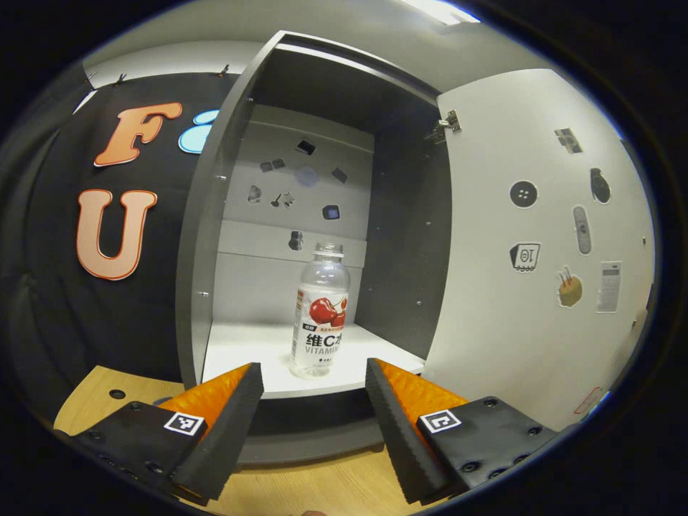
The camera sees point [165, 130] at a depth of 17.9 inches.
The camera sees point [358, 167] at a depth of 22.7 inches.
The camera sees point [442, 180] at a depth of 14.7 inches.
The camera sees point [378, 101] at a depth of 15.4 inches.
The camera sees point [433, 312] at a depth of 14.0 inches.
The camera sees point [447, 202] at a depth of 14.2 inches.
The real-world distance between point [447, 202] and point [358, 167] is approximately 12.0 inches.
